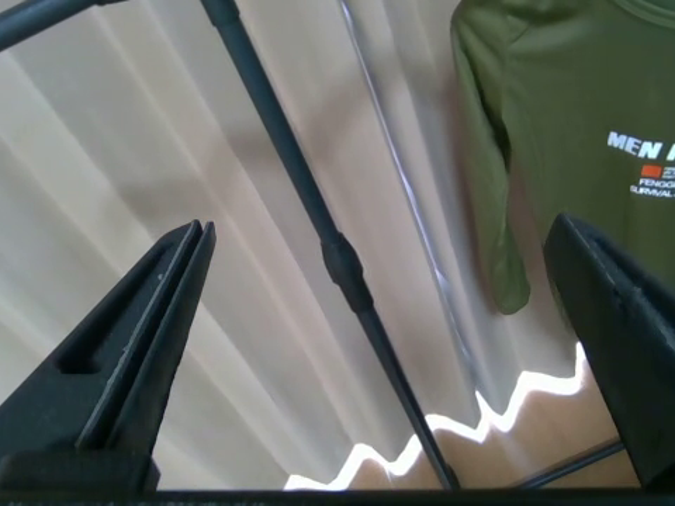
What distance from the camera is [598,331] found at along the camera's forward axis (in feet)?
0.52

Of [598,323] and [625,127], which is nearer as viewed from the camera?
[598,323]

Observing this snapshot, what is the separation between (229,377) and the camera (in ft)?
2.69

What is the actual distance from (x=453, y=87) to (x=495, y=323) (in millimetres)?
463

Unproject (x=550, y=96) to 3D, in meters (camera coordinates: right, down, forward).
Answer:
(0.215, -0.158, 0.454)

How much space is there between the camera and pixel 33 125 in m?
0.53

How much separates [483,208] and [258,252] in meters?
0.32

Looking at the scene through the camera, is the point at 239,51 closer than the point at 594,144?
Yes

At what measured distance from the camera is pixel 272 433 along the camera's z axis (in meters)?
0.93

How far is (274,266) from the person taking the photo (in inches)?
27.22

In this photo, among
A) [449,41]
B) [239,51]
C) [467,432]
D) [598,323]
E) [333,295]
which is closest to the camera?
[598,323]

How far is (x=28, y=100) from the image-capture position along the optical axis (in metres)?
0.52

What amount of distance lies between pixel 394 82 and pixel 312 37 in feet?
0.37

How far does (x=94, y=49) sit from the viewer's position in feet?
1.64

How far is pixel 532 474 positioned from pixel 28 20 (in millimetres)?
1086

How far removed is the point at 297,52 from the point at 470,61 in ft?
0.65

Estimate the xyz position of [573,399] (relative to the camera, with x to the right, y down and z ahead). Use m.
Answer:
(0.532, 0.331, 1.010)

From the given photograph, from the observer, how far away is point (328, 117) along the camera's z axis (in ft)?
1.92

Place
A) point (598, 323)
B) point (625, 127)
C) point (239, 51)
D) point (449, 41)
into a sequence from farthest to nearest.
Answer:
1. point (449, 41)
2. point (625, 127)
3. point (239, 51)
4. point (598, 323)

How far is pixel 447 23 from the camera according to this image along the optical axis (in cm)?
54.5

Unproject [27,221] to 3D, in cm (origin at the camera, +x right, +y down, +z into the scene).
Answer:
(-40.3, -4.1, 59.7)

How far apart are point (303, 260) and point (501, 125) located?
0.34 metres

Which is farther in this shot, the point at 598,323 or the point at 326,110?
the point at 326,110
